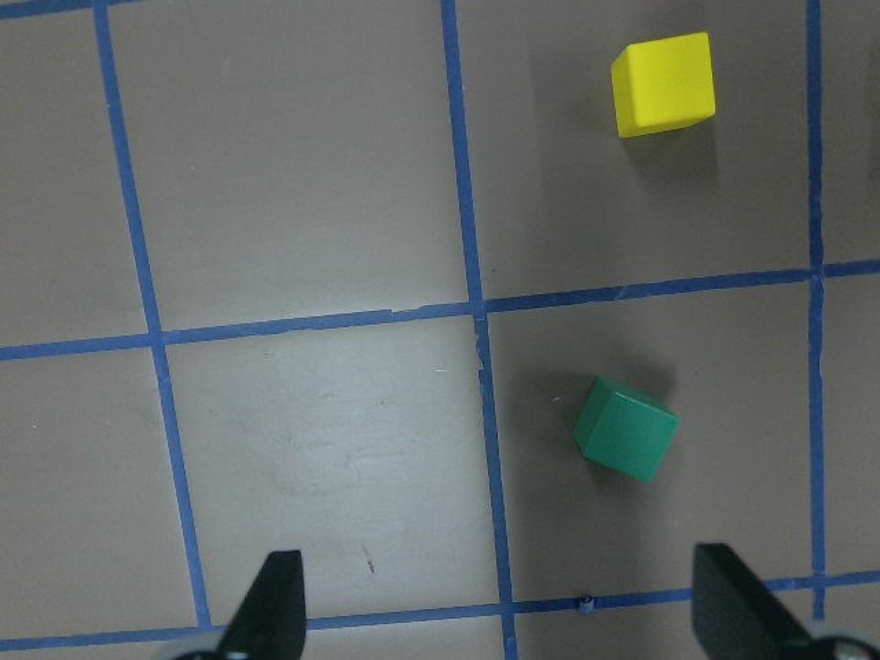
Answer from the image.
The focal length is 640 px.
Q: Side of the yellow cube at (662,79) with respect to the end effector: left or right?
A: Right
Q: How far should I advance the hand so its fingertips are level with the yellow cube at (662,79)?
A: 252 millimeters
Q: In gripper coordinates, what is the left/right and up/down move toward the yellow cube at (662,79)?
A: Right: 119 millimeters, up: 185 millimeters
